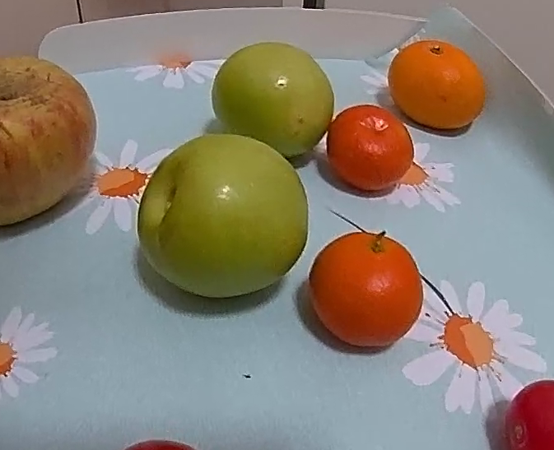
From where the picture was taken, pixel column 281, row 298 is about 170 mm away.
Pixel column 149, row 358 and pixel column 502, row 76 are 257 mm apart.
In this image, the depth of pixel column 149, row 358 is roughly 145 mm.
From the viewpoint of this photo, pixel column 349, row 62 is 342 mm away.
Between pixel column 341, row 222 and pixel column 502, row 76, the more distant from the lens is pixel column 502, row 76.
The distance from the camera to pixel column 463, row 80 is 262 mm.
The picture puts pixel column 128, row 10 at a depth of 1061 mm.
